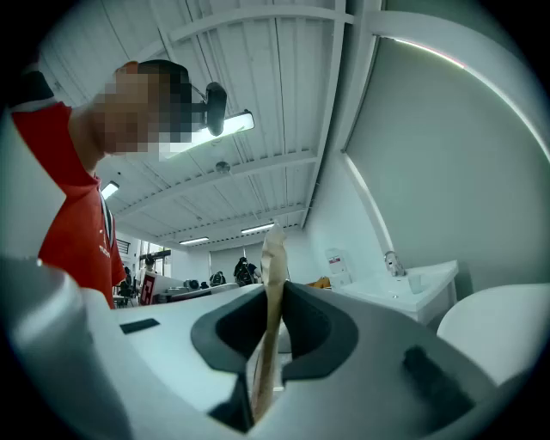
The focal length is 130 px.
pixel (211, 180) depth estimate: 203 centimetres
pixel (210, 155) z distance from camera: 179 centimetres
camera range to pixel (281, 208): 384 centimetres
